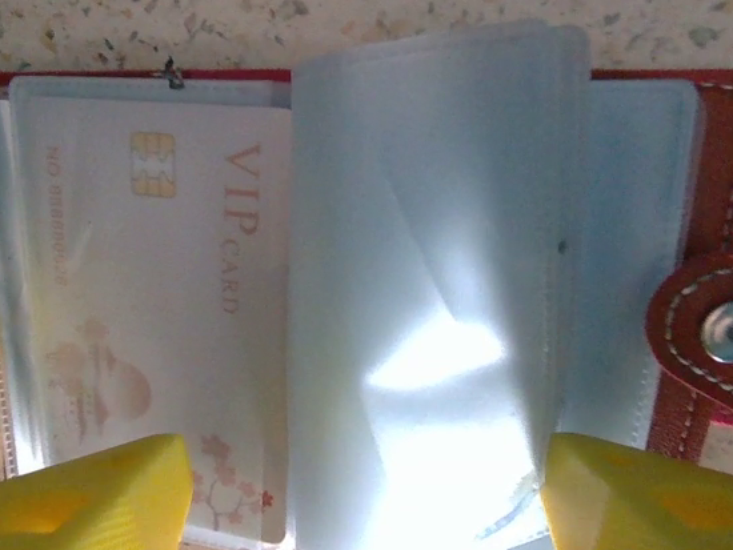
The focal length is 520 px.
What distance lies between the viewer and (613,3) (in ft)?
0.28

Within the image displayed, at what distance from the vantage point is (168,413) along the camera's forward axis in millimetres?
104

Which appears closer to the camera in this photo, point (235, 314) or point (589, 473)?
point (589, 473)

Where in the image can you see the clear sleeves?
(461,208)

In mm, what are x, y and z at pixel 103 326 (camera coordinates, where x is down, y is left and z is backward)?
(10, 52, -102)

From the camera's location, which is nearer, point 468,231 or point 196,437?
point 468,231

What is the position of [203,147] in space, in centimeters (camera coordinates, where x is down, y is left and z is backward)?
(-2.2, 2.8, -9.0)

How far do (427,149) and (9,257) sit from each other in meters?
0.09

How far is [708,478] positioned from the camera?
72 millimetres

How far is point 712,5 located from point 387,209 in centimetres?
6.3

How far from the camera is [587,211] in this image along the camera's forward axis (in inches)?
3.59

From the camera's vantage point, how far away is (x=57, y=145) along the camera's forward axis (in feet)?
0.31

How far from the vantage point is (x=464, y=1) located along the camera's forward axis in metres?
0.09

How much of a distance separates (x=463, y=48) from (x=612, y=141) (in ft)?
0.11

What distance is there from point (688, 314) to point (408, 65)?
5.8 centimetres

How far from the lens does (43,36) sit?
0.11 m

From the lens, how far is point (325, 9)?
0.10m
